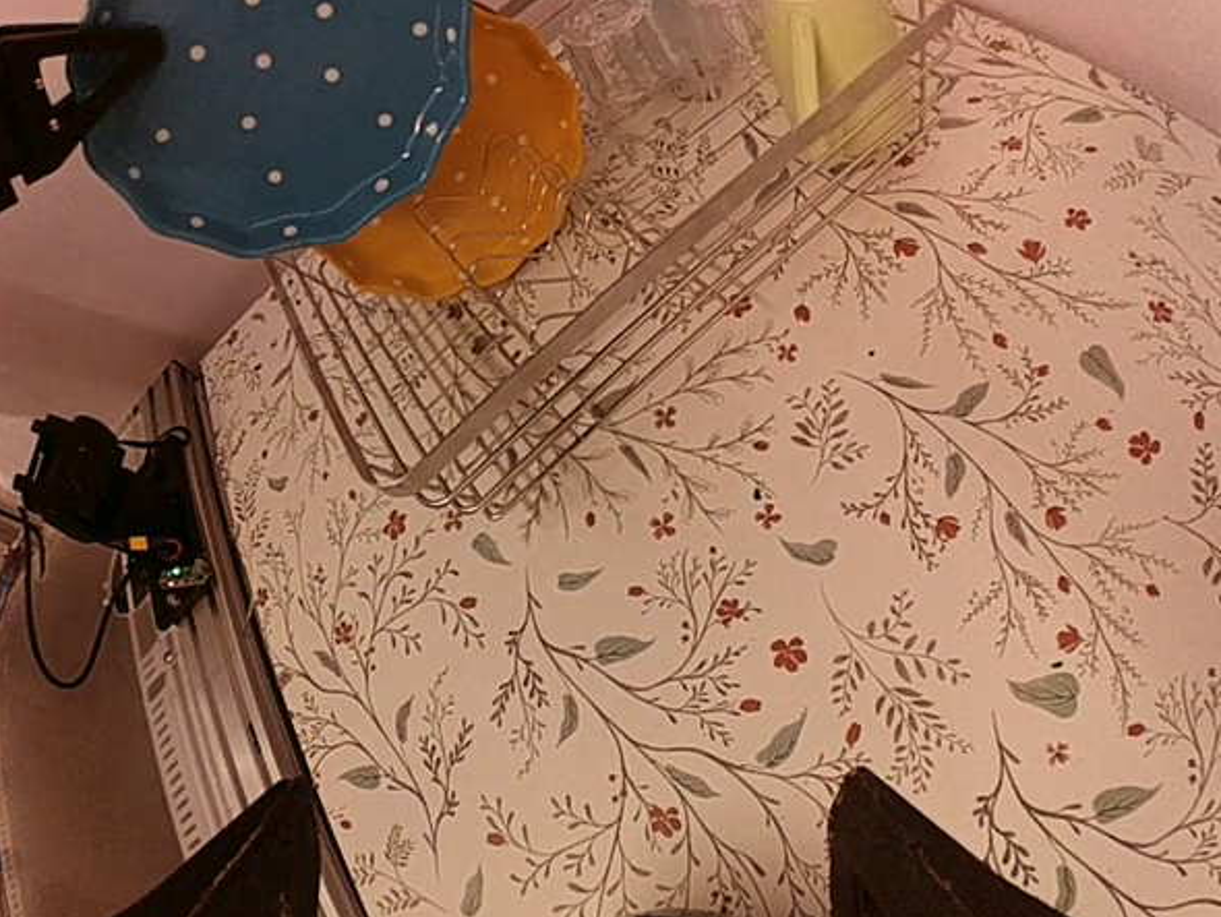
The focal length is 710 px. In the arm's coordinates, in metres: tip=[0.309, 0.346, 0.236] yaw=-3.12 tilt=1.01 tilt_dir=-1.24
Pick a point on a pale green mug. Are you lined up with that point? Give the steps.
Pale green mug: pixel (832, 25)
Where the gripper would land if lowered straight down: (797, 794)
Gap right in the image ≈ 0.104 m
Gap up in the image ≈ 0.329 m
Image right, in the arm's axes = (cos(yaw), sin(yaw)) = (cos(-3.12), sin(-3.12)) = (-1.000, -0.022)
Image up, in the arm's axes = (-sin(yaw), cos(yaw)) = (0.022, -1.000)
Move = gap right × image right + gap up × image up = 0.104 × (-1.000, -0.022) + 0.329 × (0.022, -1.000) = (-0.097, -0.331) m
Goal = tip + move = (0.309, 0.346) + (-0.097, -0.331) = (0.212, 0.015) m
Length of the move = √((-0.097)² + (-0.331)²) = 0.345 m
Lined up (within 0.02 m)? 0.345 ≥ 0.02, so no
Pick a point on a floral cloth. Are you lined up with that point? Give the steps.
Floral cloth: pixel (901, 533)
Where the gripper would land if lowered straight down: (797, 794)
Gap right in the image ≈ 0.063 m
Gap up in the image ≈ 0.110 m
Image right, in the arm's axes = (cos(yaw), sin(yaw)) = (cos(-3.12), sin(-3.12)) = (-1.000, -0.022)
Image up, in the arm's axes = (-sin(yaw), cos(yaw)) = (0.022, -1.000)
Move = gap right × image right + gap up × image up = 0.063 × (-1.000, -0.022) + 0.110 × (0.022, -1.000) = (-0.061, -0.111) m
Goal = tip + move = (0.309, 0.346) + (-0.061, -0.111) = (0.248, 0.235) m
Length of the move = √((-0.061)² + (-0.111)²) = 0.127 m
Lined up (within 0.02 m)? 0.127 ≥ 0.02, so no
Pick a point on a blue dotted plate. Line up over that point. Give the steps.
Blue dotted plate: pixel (303, 102)
Where the gripper would land if lowered straight down: (797, 794)
Gap right in the image ≈ -0.143 m
Gap up in the image ≈ 0.297 m
Image right, in the arm's axes = (cos(yaw), sin(yaw)) = (cos(-3.12), sin(-3.12)) = (-1.000, -0.022)
Image up, in the arm's axes = (-sin(yaw), cos(yaw)) = (0.022, -1.000)
Move = gap right × image right + gap up × image up = -0.143 × (-1.000, -0.022) + 0.297 × (0.022, -1.000) = (0.150, -0.294) m
Goal = tip + move = (0.309, 0.346) + (0.150, -0.294) = (0.459, 0.052) m
Length of the move = √(0.150² + (-0.294)²) = 0.330 m
Lined up before moving (within 0.02 m)? 0.330 ≥ 0.02, so no
